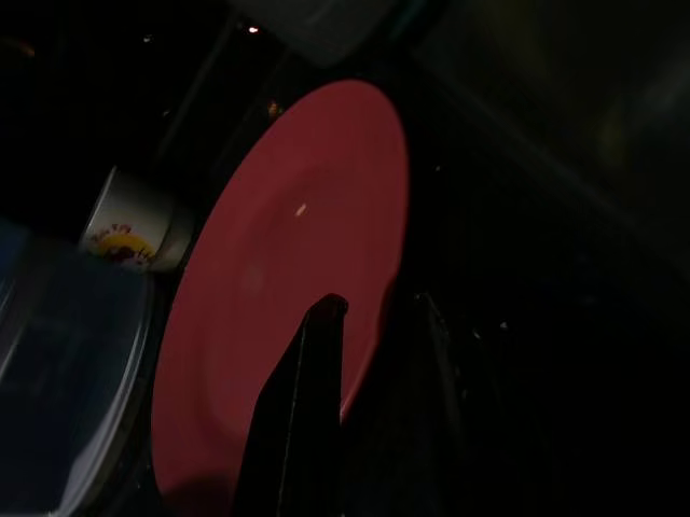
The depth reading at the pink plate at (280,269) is 22.7 centimetres.
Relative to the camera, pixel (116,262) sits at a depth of 38.3 centimetres.
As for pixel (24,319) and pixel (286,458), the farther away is pixel (24,319).
